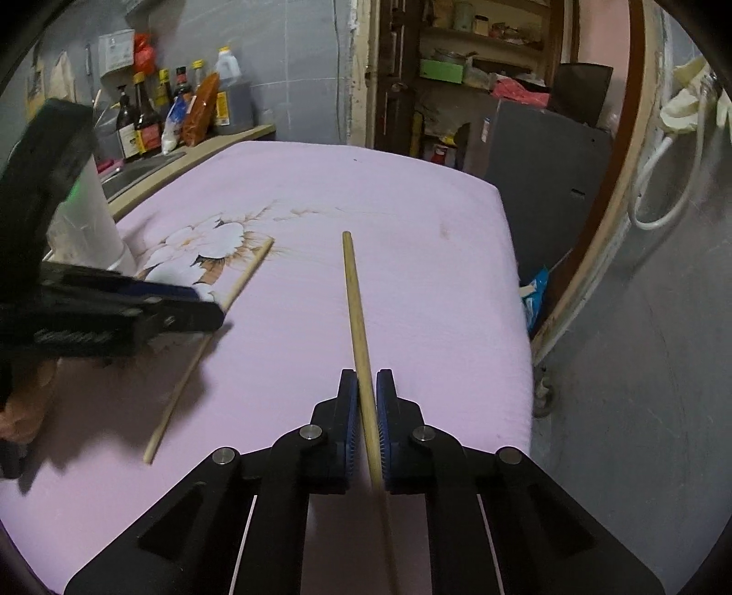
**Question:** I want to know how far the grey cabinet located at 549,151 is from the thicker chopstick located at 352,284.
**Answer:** roughly 98.8 cm

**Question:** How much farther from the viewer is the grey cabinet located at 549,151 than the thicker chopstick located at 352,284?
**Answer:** About 52.8 cm further away.

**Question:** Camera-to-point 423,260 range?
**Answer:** I'd estimate 20.7 cm.

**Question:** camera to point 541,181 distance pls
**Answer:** The depth is 79.4 cm.

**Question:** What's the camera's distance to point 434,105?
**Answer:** Around 142.5 cm.

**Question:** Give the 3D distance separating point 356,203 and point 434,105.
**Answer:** Roughly 171.6 cm.

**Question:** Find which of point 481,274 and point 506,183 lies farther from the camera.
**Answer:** Point 506,183 is further.

